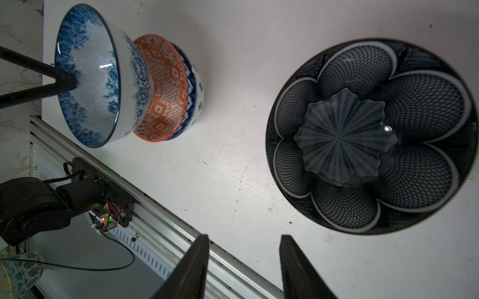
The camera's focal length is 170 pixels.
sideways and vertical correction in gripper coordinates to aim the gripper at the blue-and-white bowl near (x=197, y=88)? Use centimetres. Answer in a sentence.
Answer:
It's 5.2 centimeters to the left and 5.8 centimeters up in the gripper's frame.
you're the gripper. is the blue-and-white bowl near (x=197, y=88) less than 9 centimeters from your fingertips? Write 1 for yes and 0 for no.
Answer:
0
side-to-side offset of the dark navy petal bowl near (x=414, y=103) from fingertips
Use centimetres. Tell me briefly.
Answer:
Something like 11.5 centimeters to the right.
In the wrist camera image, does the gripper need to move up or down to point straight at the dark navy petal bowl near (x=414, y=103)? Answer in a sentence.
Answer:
Shift up, then it points at the dark navy petal bowl near (x=414, y=103).
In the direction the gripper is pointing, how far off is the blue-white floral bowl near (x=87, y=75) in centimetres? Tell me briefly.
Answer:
Approximately 13.5 centimeters.
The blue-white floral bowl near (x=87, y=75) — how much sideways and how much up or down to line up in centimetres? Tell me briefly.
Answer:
17.0 centimeters to the left and 7.3 centimeters up.
